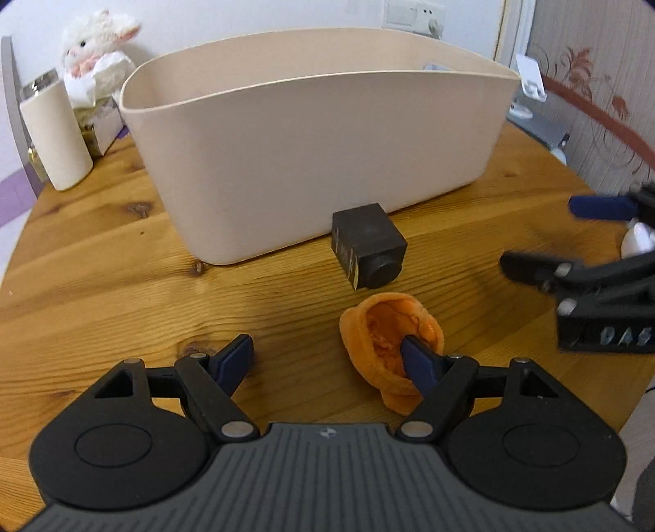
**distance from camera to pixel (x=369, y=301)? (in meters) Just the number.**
0.146

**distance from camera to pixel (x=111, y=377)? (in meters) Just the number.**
0.075

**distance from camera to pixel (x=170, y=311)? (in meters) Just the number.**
0.176

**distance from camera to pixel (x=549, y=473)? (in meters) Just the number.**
0.037

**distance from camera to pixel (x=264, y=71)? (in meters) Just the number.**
0.268

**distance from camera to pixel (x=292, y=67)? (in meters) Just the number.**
0.278

